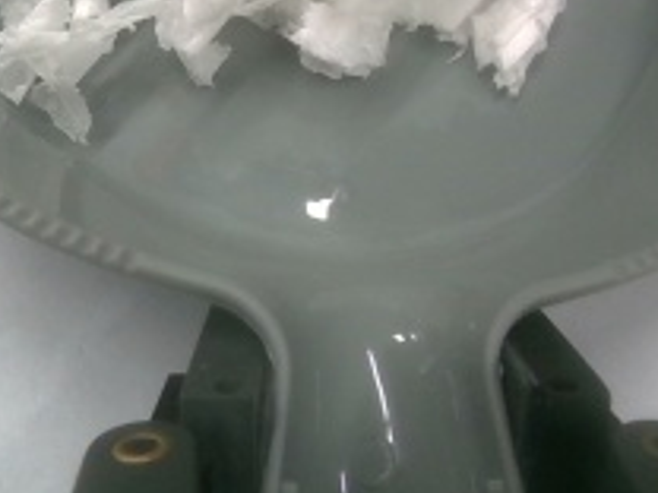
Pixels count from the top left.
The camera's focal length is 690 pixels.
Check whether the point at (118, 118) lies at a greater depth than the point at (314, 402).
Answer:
Yes
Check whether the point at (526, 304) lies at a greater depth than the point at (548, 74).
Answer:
No
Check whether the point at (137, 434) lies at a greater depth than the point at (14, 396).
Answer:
No
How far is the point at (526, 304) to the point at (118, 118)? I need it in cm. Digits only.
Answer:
7.6
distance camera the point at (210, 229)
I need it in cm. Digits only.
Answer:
11.1
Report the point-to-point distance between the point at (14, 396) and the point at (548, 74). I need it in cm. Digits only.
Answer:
12.1
